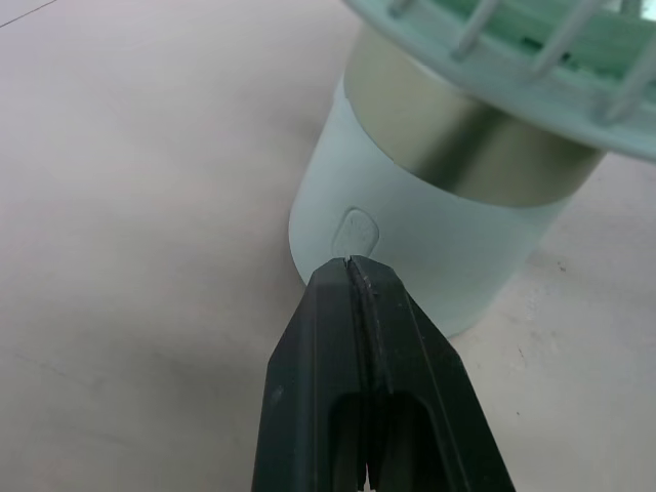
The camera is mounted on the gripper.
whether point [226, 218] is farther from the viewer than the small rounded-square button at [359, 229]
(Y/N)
Y
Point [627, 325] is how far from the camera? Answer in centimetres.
Around 14.4cm.
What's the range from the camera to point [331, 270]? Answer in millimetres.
91mm from the camera.
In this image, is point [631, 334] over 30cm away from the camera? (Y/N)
N
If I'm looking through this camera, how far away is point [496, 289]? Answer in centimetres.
It's 11.9cm away.
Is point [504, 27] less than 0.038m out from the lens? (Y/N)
N
